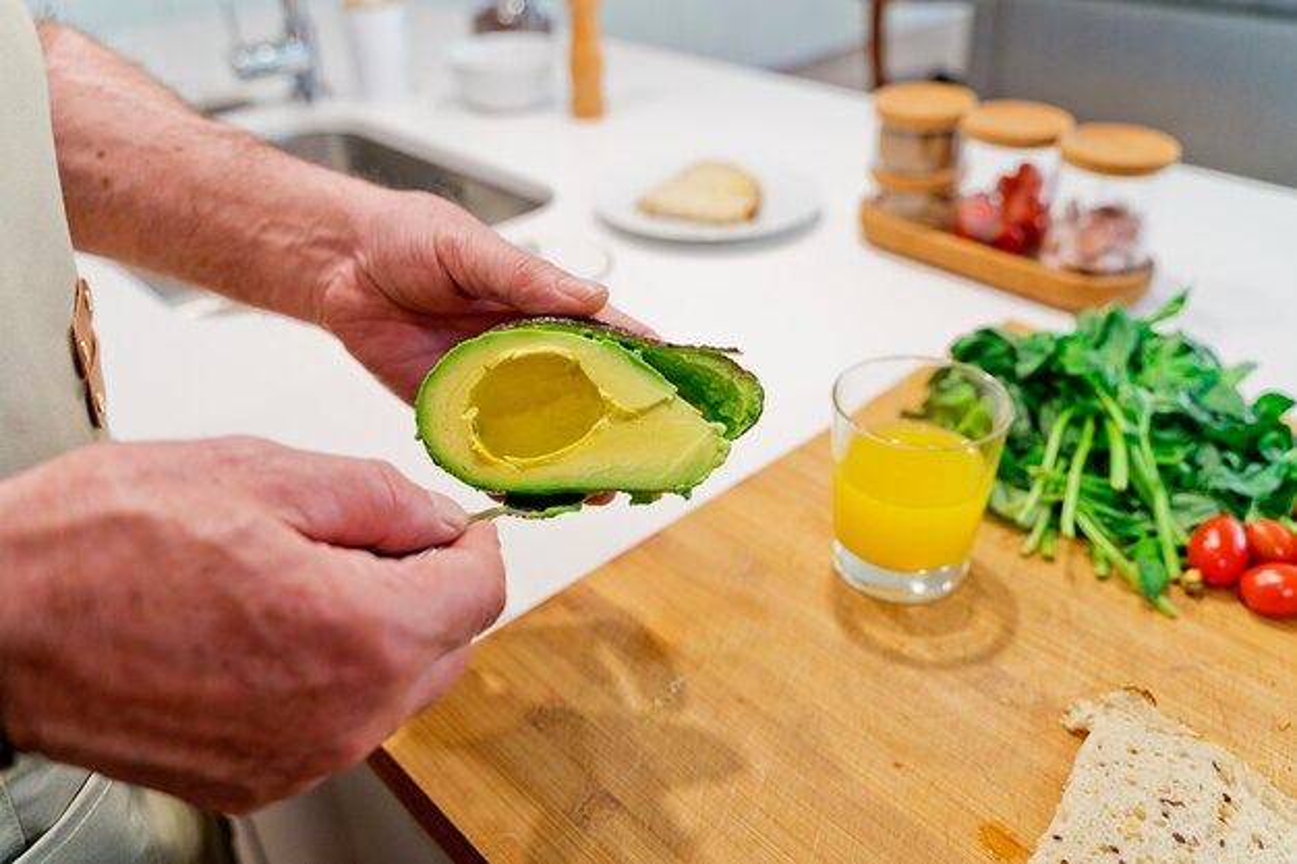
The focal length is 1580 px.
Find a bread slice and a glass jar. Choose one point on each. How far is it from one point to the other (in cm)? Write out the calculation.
Bread slice: pixel (707, 195), depth ≈ 139.1 cm
Glass jar: pixel (1010, 173), depth ≈ 138.5 cm
Offset in the image plane ≈ 26.6 cm
Depth offset = 139.1 − 138.5 = 0.6 cm
Straight-line distance = √(offset in the image plane² + depth offset²) = √(26.6² + 0.6²) = 26.6 cm
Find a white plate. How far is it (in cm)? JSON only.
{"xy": [767, 222], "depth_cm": 137.1}
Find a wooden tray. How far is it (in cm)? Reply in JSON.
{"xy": [999, 264], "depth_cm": 127.1}
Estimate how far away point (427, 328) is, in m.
1.02
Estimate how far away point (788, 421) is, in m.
1.13
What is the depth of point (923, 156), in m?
1.33
